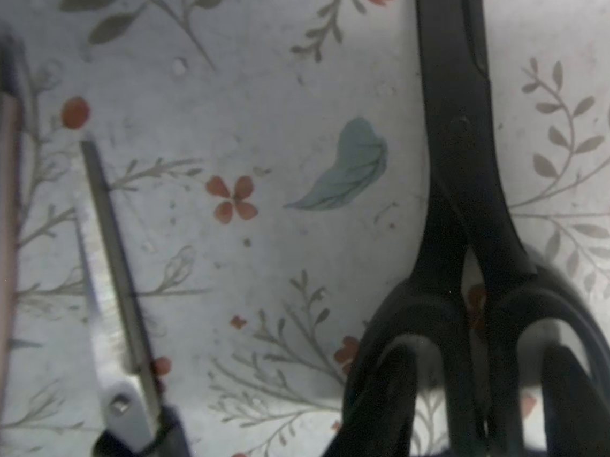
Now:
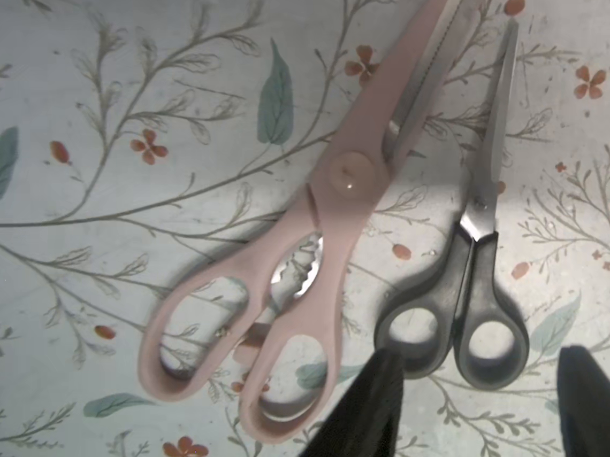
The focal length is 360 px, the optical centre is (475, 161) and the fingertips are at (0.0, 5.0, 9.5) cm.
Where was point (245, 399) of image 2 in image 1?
out of view
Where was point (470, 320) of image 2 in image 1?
out of view
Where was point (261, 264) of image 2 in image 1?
out of view
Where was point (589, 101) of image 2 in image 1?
[243, 225]
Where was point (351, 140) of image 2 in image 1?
out of view
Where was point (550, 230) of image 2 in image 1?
[258, 406]
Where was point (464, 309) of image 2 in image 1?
out of view
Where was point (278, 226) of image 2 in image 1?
out of view
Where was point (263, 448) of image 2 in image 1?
out of view
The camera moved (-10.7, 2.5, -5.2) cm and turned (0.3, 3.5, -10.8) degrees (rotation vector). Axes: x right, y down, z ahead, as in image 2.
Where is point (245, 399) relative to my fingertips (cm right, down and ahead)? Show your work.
Match in image 1: out of view, so can't triangulate
Depth ~ 14.7 cm
Right of the camera ~ -9.4 cm
Down from the camera ~ 9.1 cm
From the fingertips = (right, down, depth) - fingertips = (-9.4, 9.1, 14.7) - (0.0, 5.0, 9.5) = (-9.4, 4.1, 5.2) cm
If I closed now, would that point be between the fingertips? no
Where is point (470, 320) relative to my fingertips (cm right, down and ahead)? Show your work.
Match in image 1: out of view, so can't triangulate
Depth ~ 14.7 cm
Right of the camera ~ -0.2 cm
Down from the camera ~ 6.1 cm
From the fingertips = (right, down, depth) - fingertips = (-0.2, 6.1, 14.7) - (0.0, 5.0, 9.5) = (-0.2, 1.1, 5.2) cm
If I closed now, would that point be between the fingertips? no
